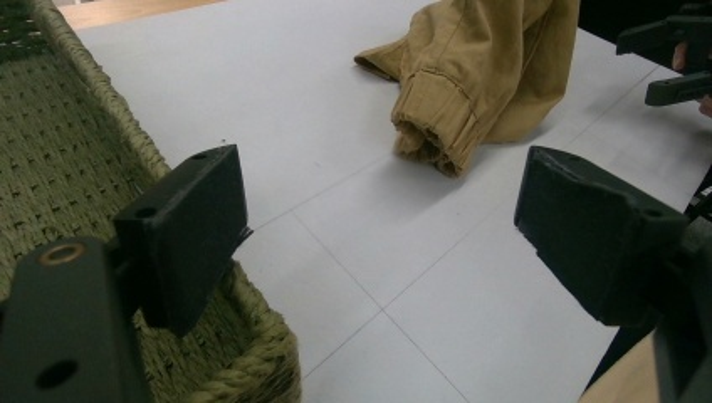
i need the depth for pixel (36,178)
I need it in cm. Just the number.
23.5
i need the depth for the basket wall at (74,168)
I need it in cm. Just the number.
24.5
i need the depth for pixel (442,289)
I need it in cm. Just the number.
23.3
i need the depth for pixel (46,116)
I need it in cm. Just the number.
27.0
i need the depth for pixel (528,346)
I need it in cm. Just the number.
21.8
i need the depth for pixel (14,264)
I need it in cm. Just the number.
19.9
